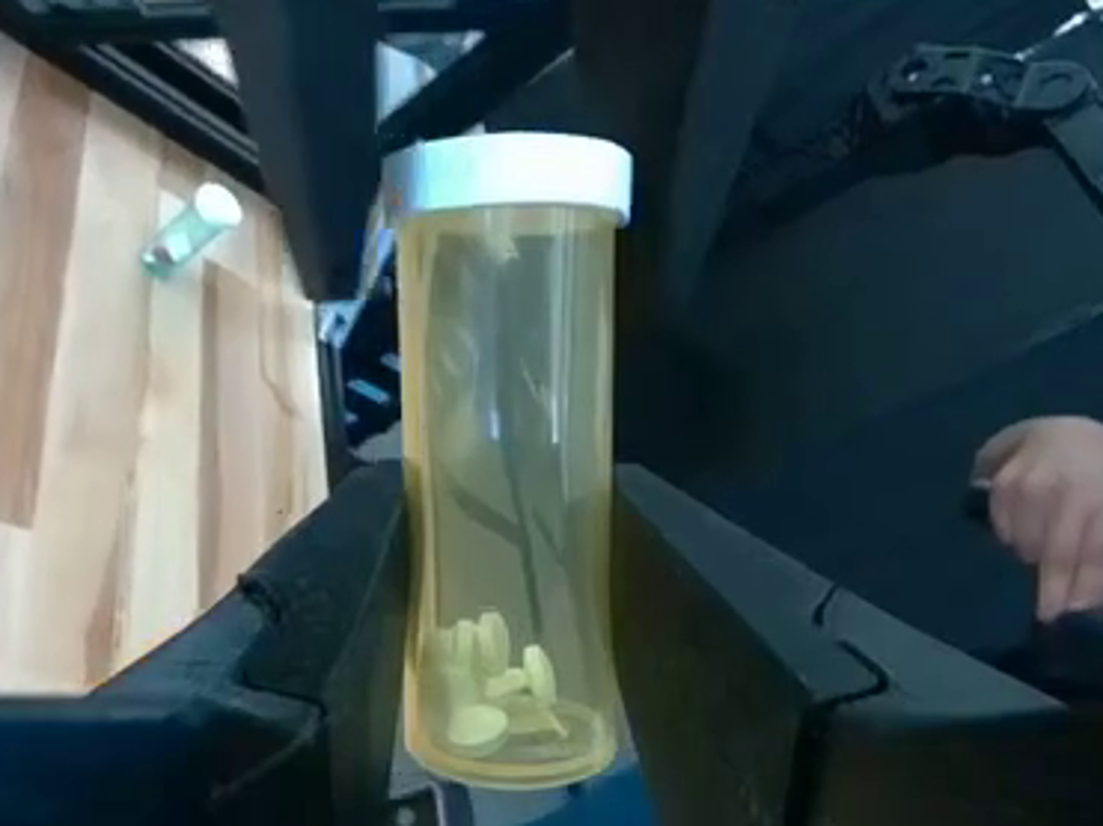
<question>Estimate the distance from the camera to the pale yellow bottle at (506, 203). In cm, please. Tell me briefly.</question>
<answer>9.3 centimeters or so.</answer>
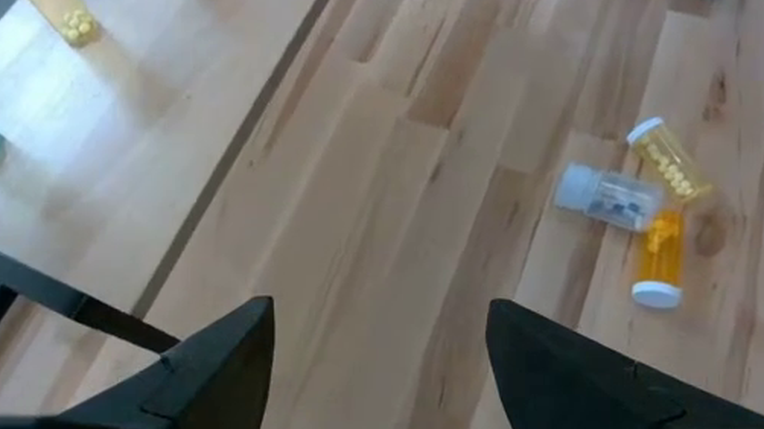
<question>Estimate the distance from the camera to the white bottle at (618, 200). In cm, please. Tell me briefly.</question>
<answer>34.1 centimeters or so.</answer>
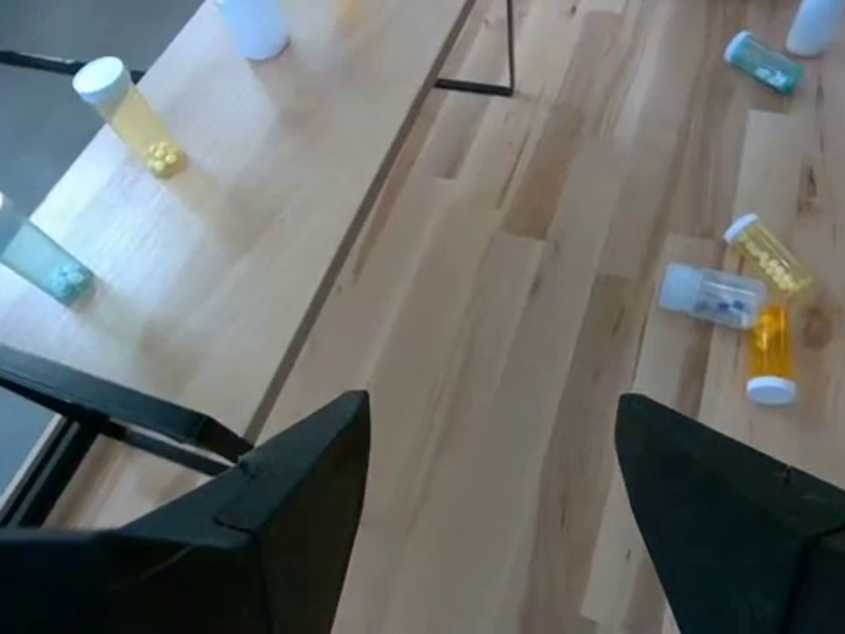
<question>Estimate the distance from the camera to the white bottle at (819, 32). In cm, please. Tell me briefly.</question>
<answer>48.6 centimeters or so.</answer>
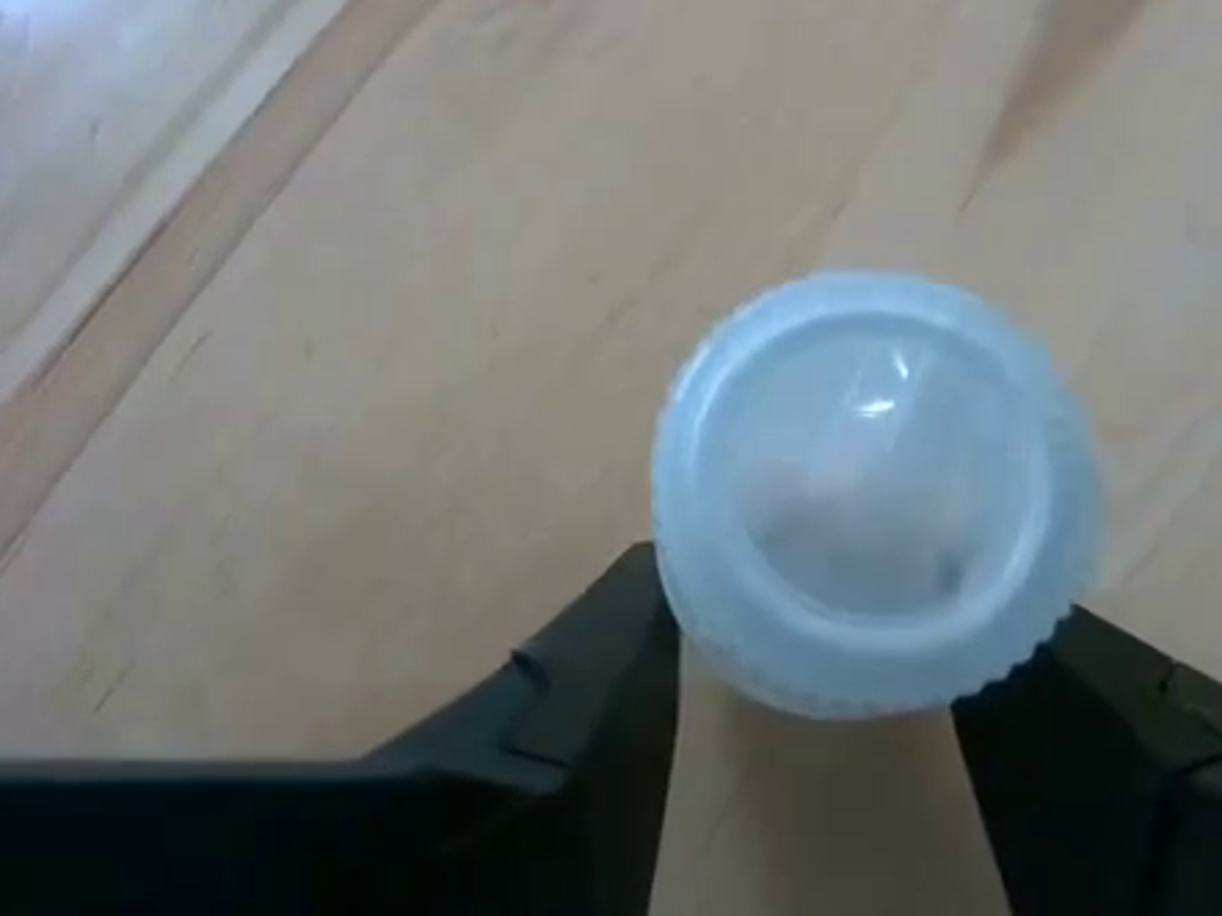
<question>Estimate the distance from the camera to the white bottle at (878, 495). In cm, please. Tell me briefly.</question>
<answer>7.6 centimeters or so.</answer>
